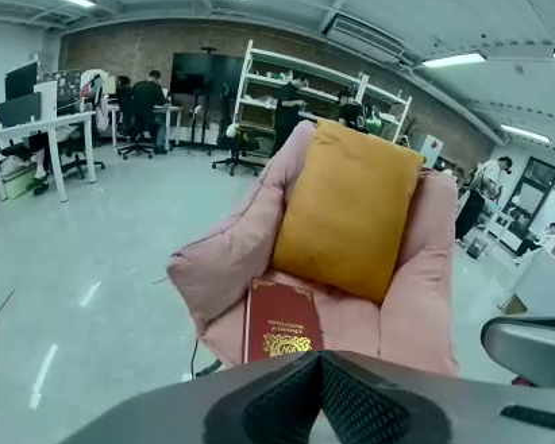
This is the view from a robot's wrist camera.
### In this picture, how far from the camera is the spot at pixel (465, 128)? No need to be exact. Write numbers in words.
Three hundred sixty-six centimetres.

### In this picture, how far from the camera is the spot at pixel (423, 258)? No need to be exact. Write numbers in words.
Forty-eight centimetres.

### In this picture, how far from the camera is the spot at pixel (357, 80)? No need to be exact. Write numbers in words.
Three hundred seventeen centimetres.

### In this picture, how far from the camera is the spot at pixel (238, 289)? No need to be exact. Write numbers in words.
Forty-five centimetres.

